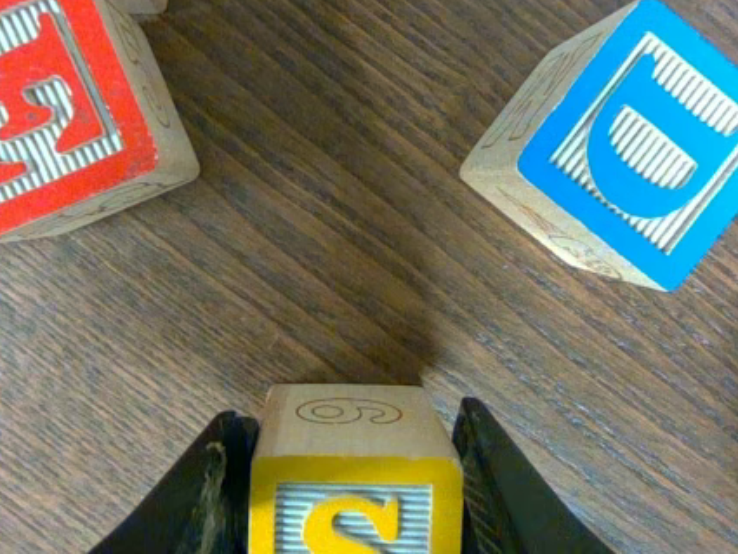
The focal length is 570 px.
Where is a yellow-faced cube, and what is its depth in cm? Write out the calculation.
Location: (356, 473)
Endpoints: (252, 469), (461, 469)
Size in pixels = 461 - 252 = 209 px
True size ≈ 2.8 cm
Distance = focal length * true size / size in pixels = 570 * 2.8 / 209 = 7.6 cm
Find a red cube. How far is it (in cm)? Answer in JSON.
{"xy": [16, 70], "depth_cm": 7.3}
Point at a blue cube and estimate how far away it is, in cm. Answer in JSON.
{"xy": [634, 145], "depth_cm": 7.7}
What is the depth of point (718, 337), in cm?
11.2
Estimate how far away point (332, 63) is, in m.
0.105
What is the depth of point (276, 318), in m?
0.108
